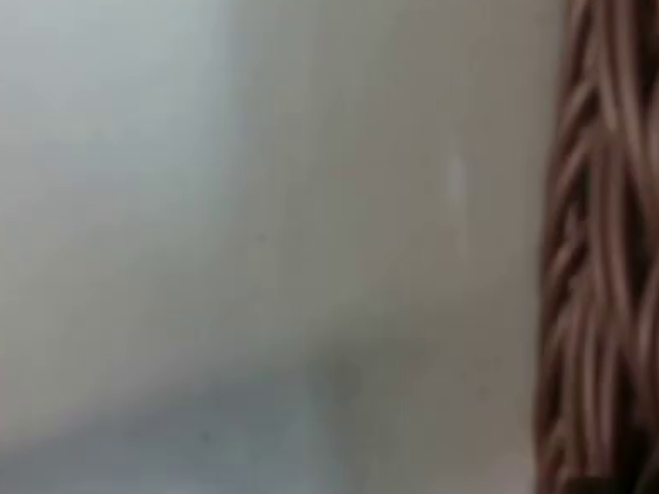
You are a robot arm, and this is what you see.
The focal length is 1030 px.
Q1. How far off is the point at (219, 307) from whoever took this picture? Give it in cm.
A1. 12.3cm.

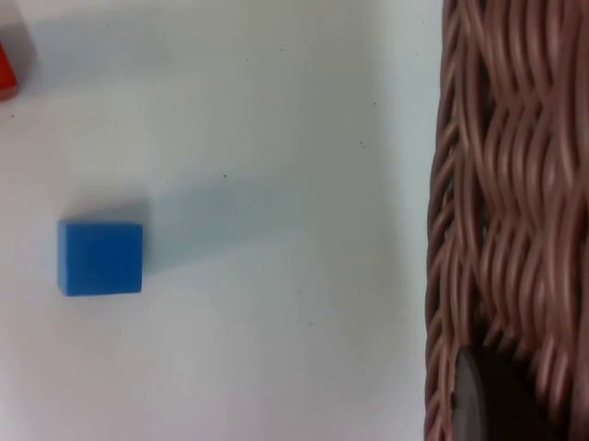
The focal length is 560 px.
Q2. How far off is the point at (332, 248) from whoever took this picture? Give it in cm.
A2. 30.7cm.

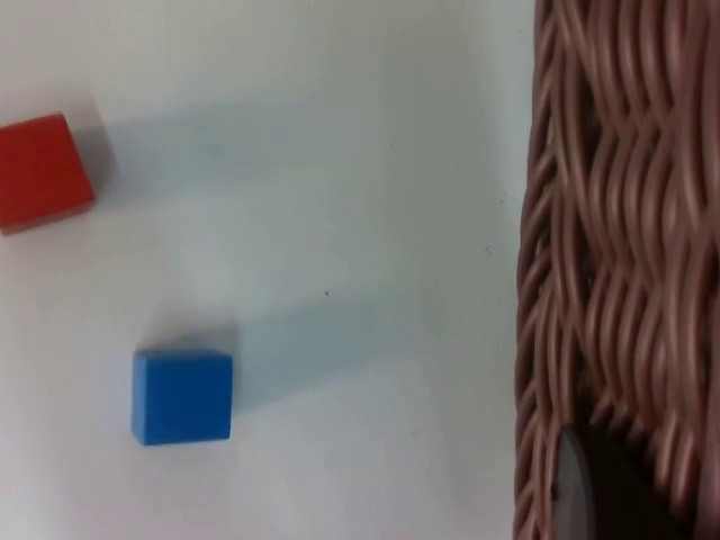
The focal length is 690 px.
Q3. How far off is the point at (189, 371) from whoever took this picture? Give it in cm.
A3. 23.2cm.

